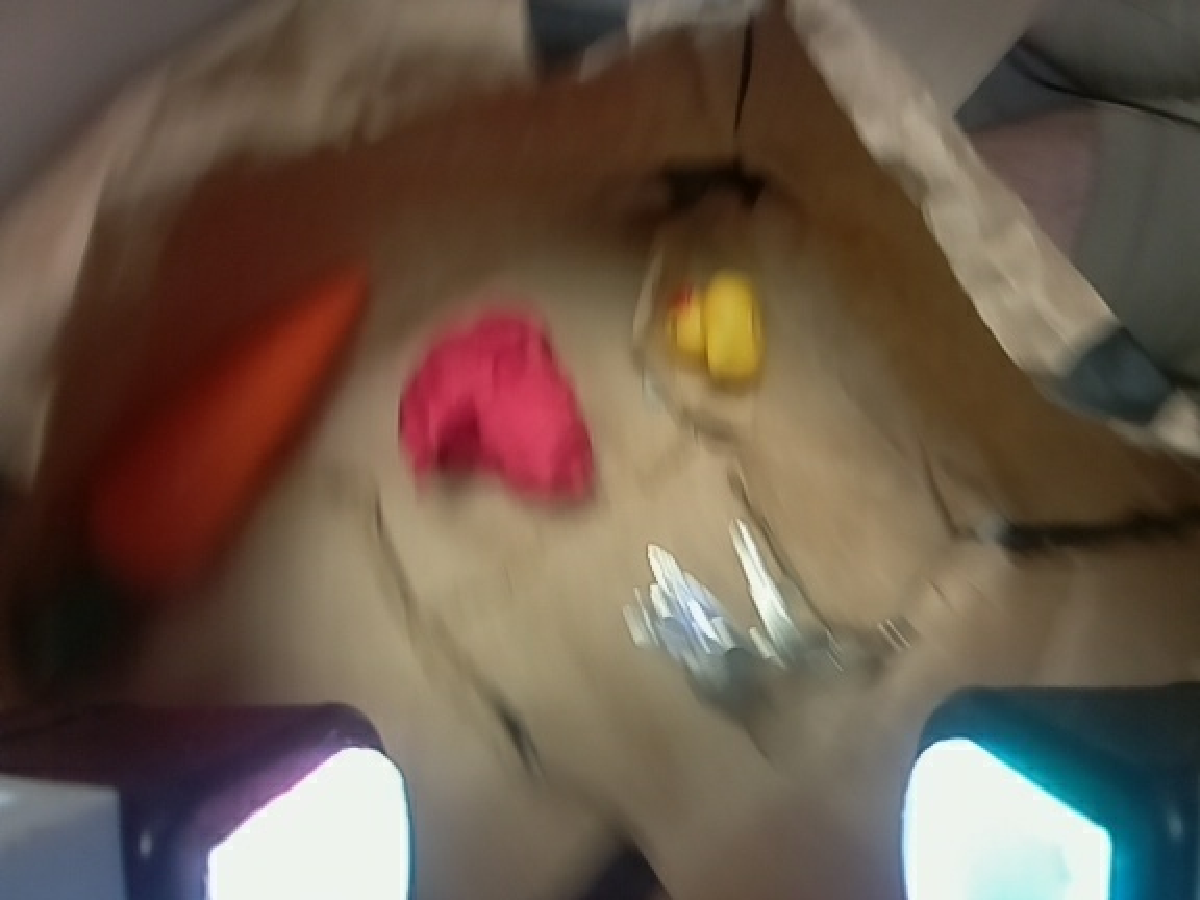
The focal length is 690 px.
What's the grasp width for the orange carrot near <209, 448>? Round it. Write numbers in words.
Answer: three centimetres
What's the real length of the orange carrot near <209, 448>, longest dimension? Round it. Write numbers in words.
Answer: ten centimetres
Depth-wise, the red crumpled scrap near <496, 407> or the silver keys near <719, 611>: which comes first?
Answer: the red crumpled scrap
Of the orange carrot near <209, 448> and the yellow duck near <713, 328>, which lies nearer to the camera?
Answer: the orange carrot
